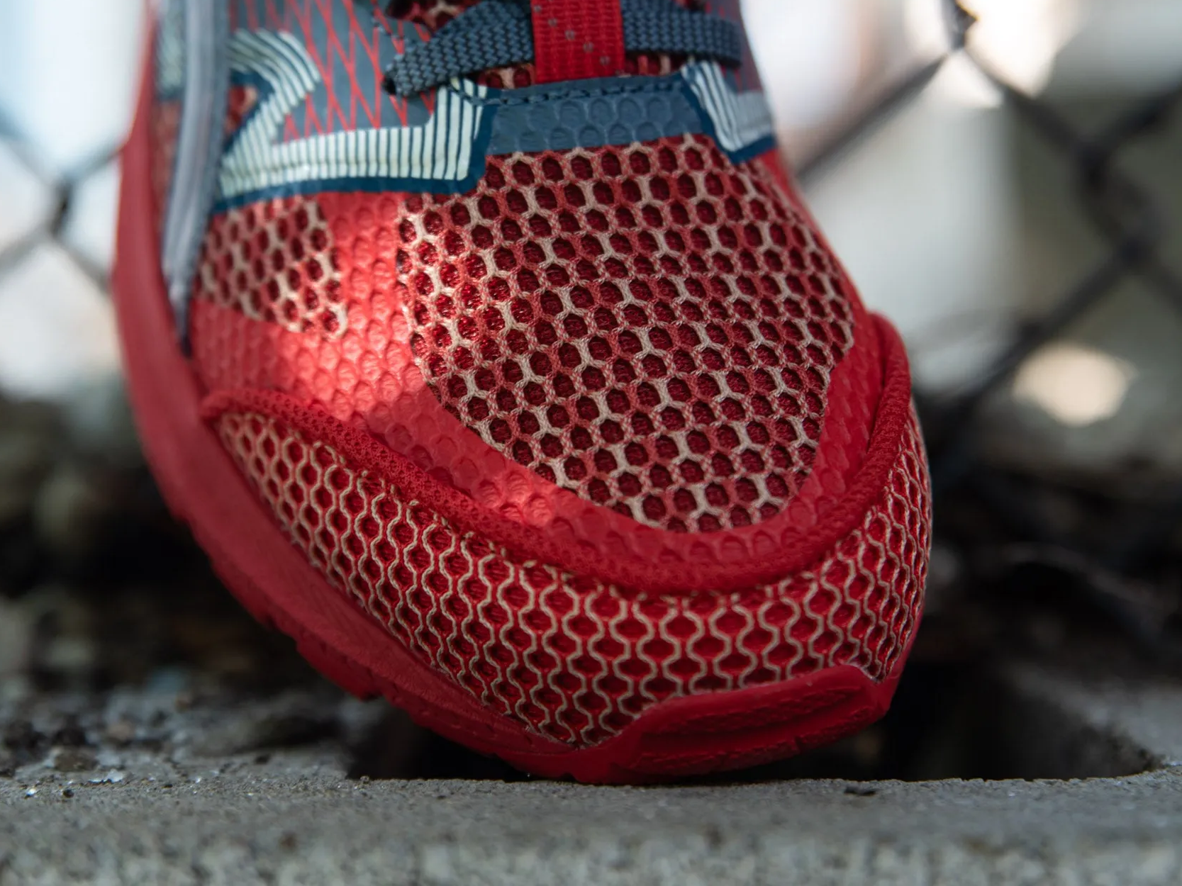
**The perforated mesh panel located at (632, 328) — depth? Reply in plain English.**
About 0.239 m from the camera.

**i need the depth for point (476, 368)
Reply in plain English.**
It's 0.241 m away.

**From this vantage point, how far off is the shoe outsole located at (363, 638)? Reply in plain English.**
The depth is 0.249 m.

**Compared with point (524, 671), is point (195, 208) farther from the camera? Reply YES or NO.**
YES

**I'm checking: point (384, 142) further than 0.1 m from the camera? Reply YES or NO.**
YES

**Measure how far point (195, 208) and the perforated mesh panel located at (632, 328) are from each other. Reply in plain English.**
Somewhere around 0.081 m.

